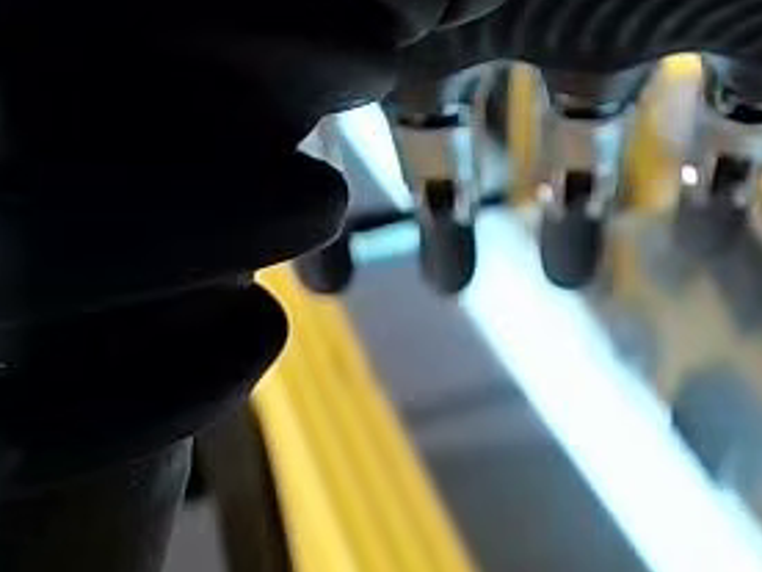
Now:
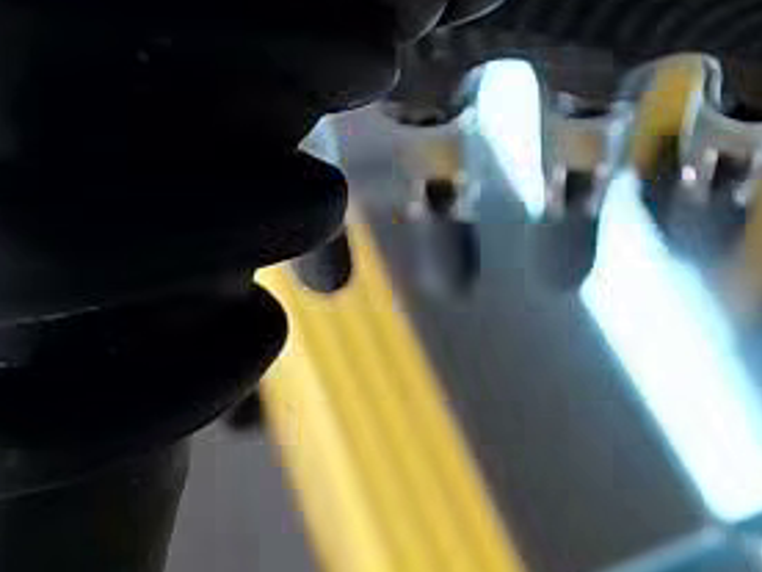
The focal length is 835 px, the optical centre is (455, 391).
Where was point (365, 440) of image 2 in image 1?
out of view
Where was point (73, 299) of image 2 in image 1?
on the gripper
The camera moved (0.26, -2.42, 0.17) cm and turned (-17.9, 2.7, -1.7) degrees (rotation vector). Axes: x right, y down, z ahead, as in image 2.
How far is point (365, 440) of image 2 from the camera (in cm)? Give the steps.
Match in image 1: out of view, so can't triangulate
Depth by eye ≈ 33.1 cm
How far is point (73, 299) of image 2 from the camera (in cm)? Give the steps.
Match in image 1: it moves with the camera, so can't triangulate
Depth by eye ≈ 5.1 cm
